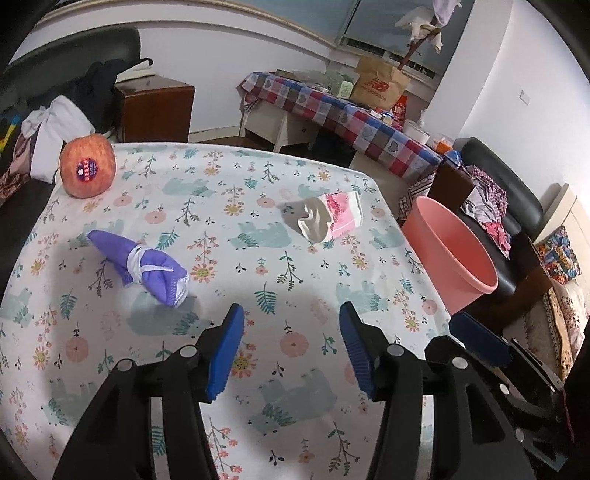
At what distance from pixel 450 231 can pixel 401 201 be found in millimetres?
652

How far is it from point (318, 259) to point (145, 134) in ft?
1.580

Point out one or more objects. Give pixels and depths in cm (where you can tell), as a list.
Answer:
- floral tablecloth (257,258): 21.3 cm
- red apple (87,168)
- pink trash bin (447,254): 25.6 cm
- crumpled purple face mask (142,264): 13.9 cm

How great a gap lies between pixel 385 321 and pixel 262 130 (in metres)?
1.527

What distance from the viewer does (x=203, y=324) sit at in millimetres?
154

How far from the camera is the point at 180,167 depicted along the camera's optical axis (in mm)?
267

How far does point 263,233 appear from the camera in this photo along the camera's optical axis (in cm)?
23.7

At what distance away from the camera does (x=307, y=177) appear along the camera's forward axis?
1.101 ft

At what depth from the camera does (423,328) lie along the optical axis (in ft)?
0.698

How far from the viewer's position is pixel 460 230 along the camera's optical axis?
39.4cm

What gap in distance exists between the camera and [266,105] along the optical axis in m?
1.271

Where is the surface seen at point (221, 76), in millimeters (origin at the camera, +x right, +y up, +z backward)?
(-441, 1077, -1047)

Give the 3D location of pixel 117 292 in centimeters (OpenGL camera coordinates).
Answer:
(-14.1, -3.4, -14.1)

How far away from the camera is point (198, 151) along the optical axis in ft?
0.932

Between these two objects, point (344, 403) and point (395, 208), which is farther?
point (395, 208)

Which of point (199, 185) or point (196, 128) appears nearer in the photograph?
point (199, 185)

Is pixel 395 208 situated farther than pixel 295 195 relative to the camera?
Yes

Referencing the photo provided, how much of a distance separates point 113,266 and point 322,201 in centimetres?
21.2
